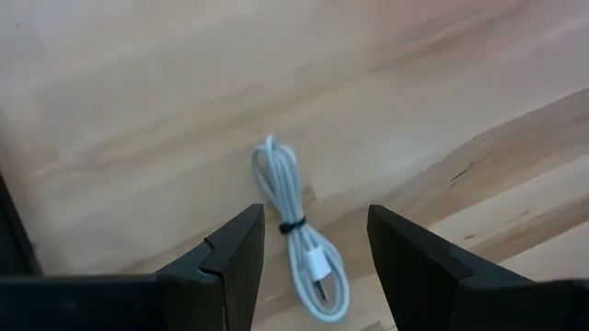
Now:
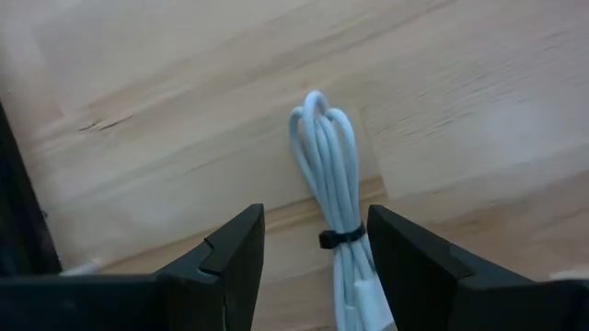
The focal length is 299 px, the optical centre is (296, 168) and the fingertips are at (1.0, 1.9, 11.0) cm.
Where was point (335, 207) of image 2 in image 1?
[288, 208]
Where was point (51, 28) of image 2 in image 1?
[49, 92]
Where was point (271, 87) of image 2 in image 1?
[237, 133]
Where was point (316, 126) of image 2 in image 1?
[273, 157]
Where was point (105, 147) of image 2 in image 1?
[98, 181]
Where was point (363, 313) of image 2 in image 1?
[310, 270]
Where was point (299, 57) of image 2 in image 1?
[256, 114]
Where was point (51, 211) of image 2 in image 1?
[40, 243]
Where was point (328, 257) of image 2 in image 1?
[284, 240]
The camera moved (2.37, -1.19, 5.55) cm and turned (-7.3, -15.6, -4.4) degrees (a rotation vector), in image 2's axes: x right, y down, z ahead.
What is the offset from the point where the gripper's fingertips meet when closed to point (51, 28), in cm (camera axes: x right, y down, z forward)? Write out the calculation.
In image 1: (49, 92)
Lens distortion: small
With the camera's turn undone = (49, 92) rotated by (7.3, 15.6, 4.4) degrees = (163, 52)
Shift in x = 163 - 51 = 112 px
Pixels from centre = 163 - 296 = -133 px
Depth = (focal length * move right - pixels from centre * move ahead) / shift = (299 * 2.37 - (-133) * 5.55) / 112 = (708.63 - (-738.15)) / 112 = 1446.78 / 112 = 12.9 cm
Right of the camera ≈ -10.8 cm
Down from the camera ≈ -6.1 cm
Offset = (right, down, depth) - fingertips = (-10.8, -6.1, 12.9) - (1.0, 1.9, 11.0) = (-11.8, -8.0, 1.9) cm
Between the fingers? no
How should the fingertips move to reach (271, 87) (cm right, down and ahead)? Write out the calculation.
In image 1: (237, 133)
Lens distortion: small
With the camera's turn undone = (237, 133) rotated by (7.3, 15.6, 4.4) degrees = (323, 93)
Shift in x = 323 - 271 = 52 px
Pixels from centre = 323 - 296 = 27 px
Depth = (focal length * move right - pixels from centre * move ahead) / shift = (299 * 2.37 - 27 * 5.55) / 52 = (708.63 - 149.85) / 52 = 558.78 / 52 = 10.7 cm
Right of the camera = (x - centre x) * depth / focal length = (271 - 296) * 10.7 / 299 = -0.9 cm
Down from the camera = (y - centre y) * depth / focal length = (87 - 168) * 10.7 / 299 = -2.9 cm
Offset = (right, down, depth) - fingertips = (-0.9, -2.9, 10.7) - (1.0, 1.9, 11.0) = (-1.9, -4.8, -0.3) cm
Between the fingers? no
